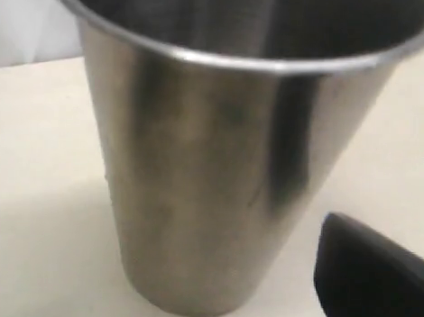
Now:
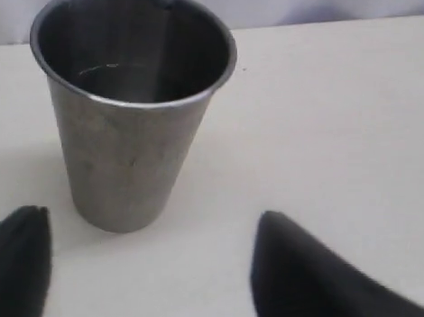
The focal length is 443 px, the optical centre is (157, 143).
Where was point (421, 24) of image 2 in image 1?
out of view
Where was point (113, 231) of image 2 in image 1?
[194, 316]
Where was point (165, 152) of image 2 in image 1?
[313, 174]
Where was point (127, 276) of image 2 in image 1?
out of view
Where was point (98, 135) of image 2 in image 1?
[194, 148]
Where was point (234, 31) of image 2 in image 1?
hidden
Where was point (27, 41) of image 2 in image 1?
[38, 60]
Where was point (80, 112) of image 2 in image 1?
[160, 100]
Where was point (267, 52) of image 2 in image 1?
hidden
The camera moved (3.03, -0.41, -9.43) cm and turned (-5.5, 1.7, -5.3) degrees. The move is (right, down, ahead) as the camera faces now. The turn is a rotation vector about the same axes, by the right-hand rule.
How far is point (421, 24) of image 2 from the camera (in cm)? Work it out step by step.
In image 1: out of view, so can't triangulate
Estimated depth ≈ 47.8 cm
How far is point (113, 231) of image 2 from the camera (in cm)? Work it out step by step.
In image 1: (194, 316)
Lens distortion: small
With the camera's turn undone = (194, 316) rotated by (5.5, -1.7, 5.3) degrees = (166, 270)
Parallax in x = 166 - 113 = 53 px
Pixels from centre = 166 - 157 = 9 px
Depth = (focal length * move right - pixels from centre * move ahead) / parallax = (443 * 3.03 - 9 * (-9.43)) / 53 = (1342.29 - (-84.87)) / 53 = 1427.16 / 53 = 26.9 cm
